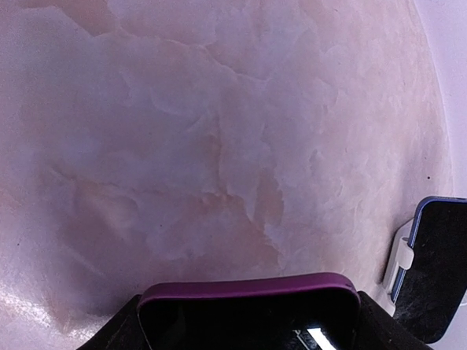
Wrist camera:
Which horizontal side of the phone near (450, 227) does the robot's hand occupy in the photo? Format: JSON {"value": "left"}
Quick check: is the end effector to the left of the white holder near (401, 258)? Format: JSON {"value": true}
